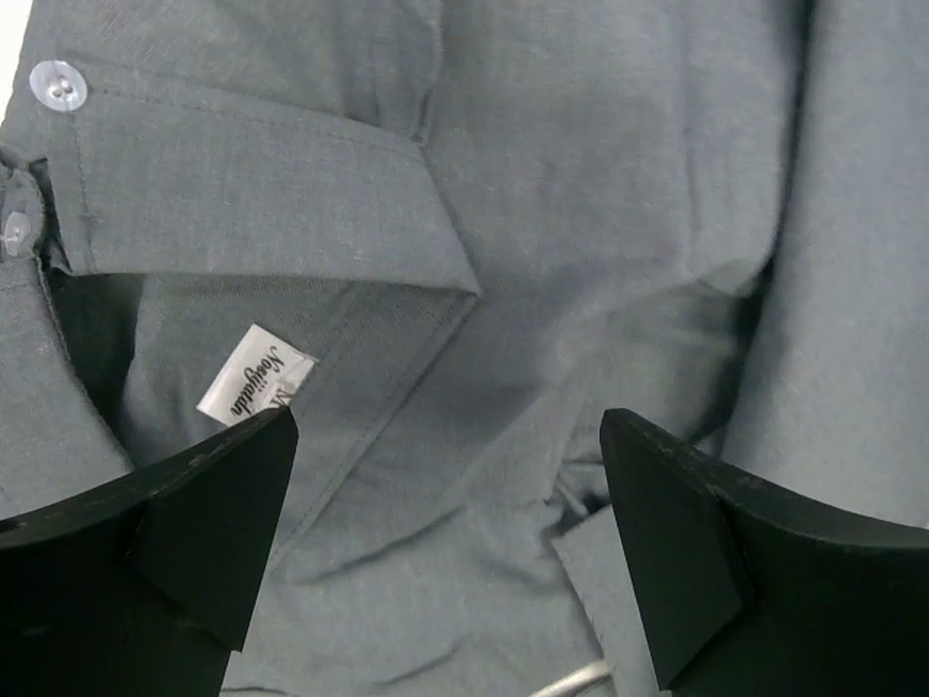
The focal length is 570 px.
If this photo were flipped top to bottom, which half would the pale button at (58,86) appear in, right or left?
=> Left
Of the two upright gridlines in a rule-of-thirds overlay, which one, left or right, is more distant from the pale button at (58,86)?
=> Right
